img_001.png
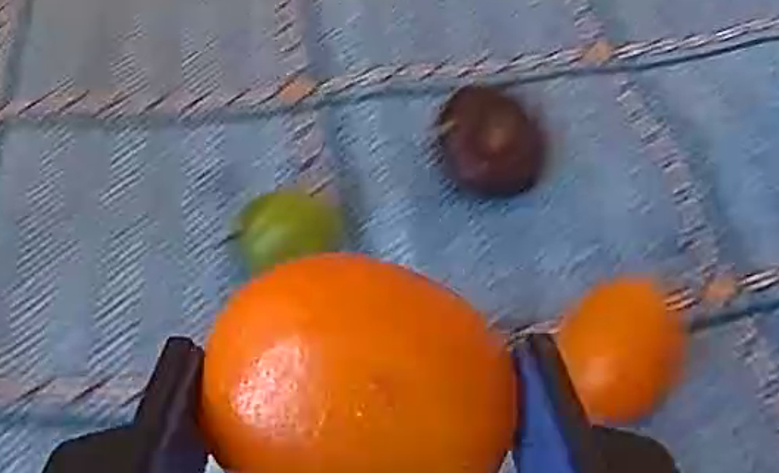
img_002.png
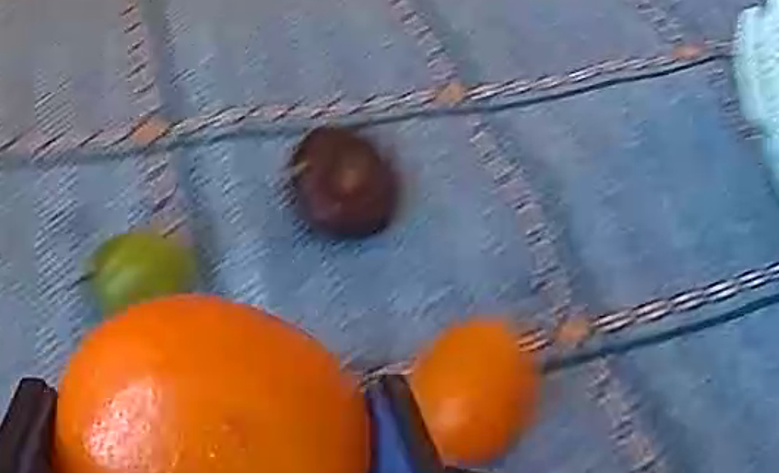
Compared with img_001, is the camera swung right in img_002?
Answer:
yes
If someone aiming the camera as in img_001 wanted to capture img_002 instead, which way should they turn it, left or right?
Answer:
right
